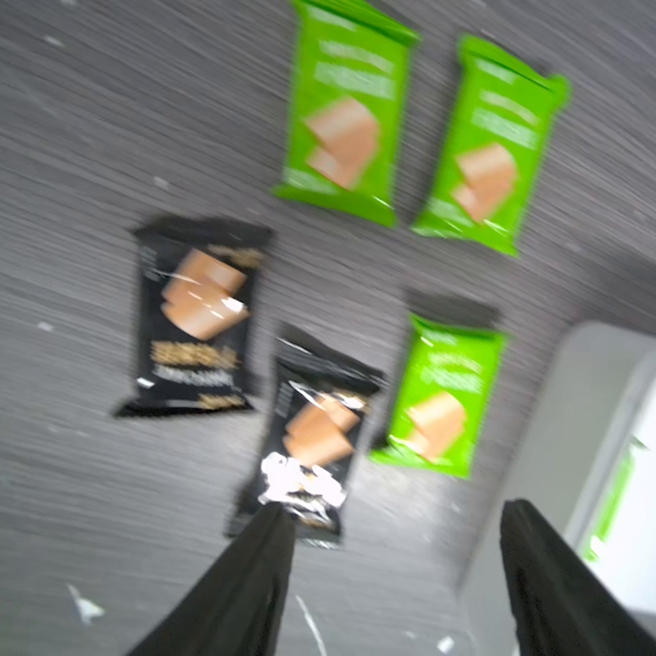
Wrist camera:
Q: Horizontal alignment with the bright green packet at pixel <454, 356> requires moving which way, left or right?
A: Right.
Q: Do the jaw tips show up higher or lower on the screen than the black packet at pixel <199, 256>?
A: Lower.
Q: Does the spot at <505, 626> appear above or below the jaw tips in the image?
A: Below.
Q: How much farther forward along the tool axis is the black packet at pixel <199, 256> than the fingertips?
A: About 77 millimetres.
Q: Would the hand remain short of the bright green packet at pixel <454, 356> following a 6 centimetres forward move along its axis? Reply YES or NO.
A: YES.
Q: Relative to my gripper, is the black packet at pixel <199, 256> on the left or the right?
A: Left.
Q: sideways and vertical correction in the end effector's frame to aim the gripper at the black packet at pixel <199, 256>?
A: Left by 73 millimetres, then up by 44 millimetres.
